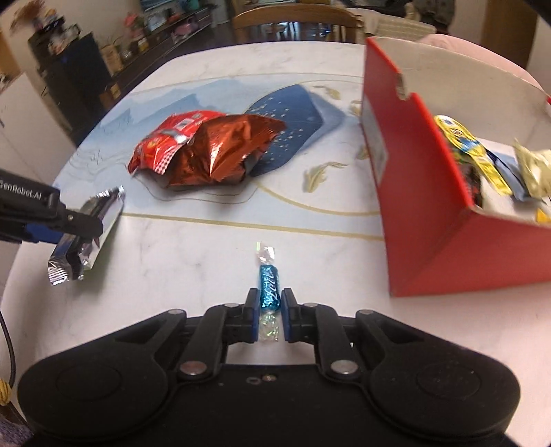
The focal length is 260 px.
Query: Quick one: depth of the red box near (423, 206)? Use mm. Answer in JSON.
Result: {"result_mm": 117}
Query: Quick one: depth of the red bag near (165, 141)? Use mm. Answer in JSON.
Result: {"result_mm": 215}
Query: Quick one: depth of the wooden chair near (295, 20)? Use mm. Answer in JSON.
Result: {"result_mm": 674}
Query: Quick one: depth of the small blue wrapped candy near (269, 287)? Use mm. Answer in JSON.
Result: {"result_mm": 145}
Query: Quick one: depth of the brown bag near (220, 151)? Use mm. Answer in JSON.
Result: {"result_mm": 191}
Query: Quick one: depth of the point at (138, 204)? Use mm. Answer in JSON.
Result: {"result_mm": 245}
